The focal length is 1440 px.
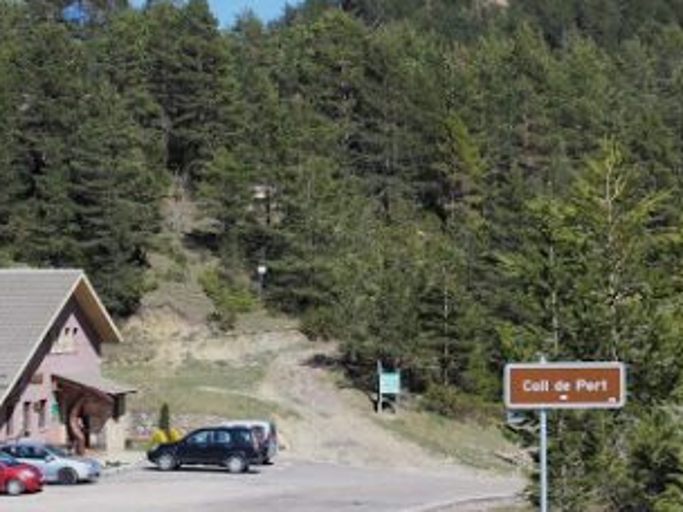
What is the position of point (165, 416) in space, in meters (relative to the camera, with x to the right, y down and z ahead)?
(-7.09, 6.45, 58.82)

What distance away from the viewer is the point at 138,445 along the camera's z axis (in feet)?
195

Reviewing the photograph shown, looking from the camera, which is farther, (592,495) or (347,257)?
(347,257)

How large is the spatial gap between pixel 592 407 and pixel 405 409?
1686 inches

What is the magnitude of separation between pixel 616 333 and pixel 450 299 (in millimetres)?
42629

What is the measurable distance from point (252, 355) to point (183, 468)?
2194 cm

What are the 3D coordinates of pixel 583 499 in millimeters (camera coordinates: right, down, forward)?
(4281, 4316, 25567)

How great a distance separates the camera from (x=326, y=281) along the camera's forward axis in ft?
245

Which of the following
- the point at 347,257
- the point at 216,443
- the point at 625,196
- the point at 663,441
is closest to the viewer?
the point at 663,441

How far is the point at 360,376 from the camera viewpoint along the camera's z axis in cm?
6888

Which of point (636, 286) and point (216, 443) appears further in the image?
point (216, 443)

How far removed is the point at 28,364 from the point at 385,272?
22.2 metres

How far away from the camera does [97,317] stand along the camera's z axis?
57.5 meters

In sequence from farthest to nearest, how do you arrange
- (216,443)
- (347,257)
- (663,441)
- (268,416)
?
(347,257) > (268,416) > (216,443) > (663,441)

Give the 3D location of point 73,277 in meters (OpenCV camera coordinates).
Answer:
(-9.92, 0.77, 53.90)

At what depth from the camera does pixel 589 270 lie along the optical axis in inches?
1021

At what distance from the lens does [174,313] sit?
256 ft

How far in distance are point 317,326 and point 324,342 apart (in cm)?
87

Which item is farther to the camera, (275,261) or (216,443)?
(275,261)

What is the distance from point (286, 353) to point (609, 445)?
153 ft

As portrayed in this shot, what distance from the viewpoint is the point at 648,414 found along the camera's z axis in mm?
24900

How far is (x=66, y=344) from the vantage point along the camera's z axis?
54.8m

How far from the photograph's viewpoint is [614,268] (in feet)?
85.6
